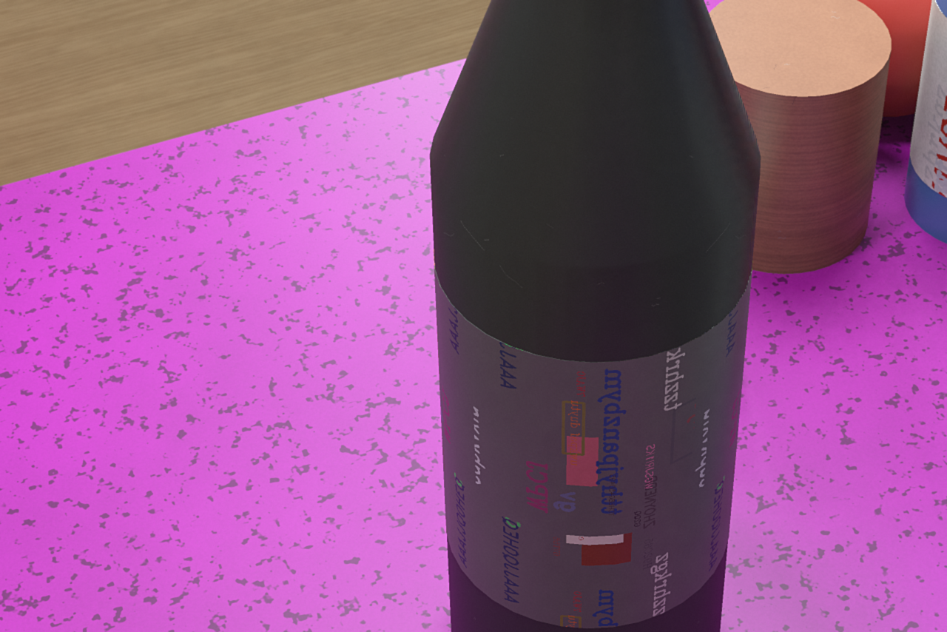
How do the cylinder at (809, 121) and point (640, 396) compare, which is closer to the camera? point (640, 396)
What is the distance between the cylinder at (809, 121) and point (447, 62), measured point to point, in centimetres? Leave out the unit. 156.4
Estimate depth: point (419, 232). In centimetres, please. Leave out the unit. 59.4
For the log: distance between point (640, 396) and point (793, 403), in centimetres? Leave out the unit. 15.3
